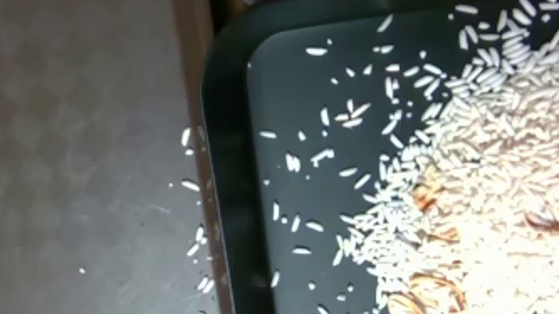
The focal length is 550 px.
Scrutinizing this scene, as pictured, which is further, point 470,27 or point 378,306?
point 378,306

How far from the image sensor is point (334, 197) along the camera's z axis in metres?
0.200

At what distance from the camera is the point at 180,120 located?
0.635 ft

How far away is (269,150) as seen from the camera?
0.646 ft

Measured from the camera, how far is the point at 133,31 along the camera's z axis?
0.612ft

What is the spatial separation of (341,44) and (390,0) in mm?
20

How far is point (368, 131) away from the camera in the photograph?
194 millimetres

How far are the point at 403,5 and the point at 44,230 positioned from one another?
0.155 meters

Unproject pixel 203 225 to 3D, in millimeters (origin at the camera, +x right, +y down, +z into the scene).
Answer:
(-29, 26, 203)

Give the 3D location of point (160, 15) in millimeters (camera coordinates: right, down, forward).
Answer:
(-41, -49, 185)

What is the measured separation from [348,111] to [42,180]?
0.384ft

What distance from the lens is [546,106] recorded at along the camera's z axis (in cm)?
18.8

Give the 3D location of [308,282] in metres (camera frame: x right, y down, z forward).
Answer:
(0.010, 0.047, 0.208)

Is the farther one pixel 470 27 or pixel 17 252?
pixel 17 252

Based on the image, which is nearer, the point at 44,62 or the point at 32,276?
the point at 44,62

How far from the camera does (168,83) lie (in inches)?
7.50

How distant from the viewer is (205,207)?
0.201 metres

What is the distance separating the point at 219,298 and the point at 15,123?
104 millimetres

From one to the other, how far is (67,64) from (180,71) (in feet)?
0.138

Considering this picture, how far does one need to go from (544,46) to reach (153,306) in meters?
0.163

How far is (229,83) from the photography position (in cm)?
18.8
